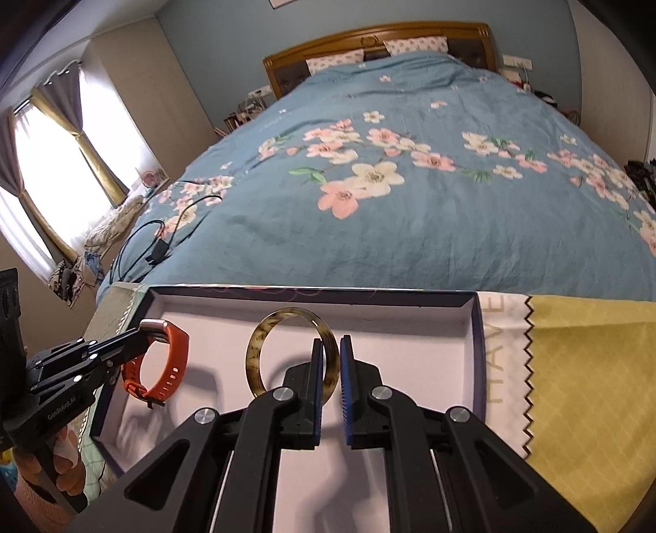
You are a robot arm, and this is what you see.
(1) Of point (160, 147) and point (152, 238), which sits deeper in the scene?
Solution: Point (160, 147)
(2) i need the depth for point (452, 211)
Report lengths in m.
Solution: ~0.295 metres
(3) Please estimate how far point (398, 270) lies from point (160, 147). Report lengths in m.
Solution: ~2.488 metres
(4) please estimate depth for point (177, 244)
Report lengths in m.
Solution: ~0.560 metres
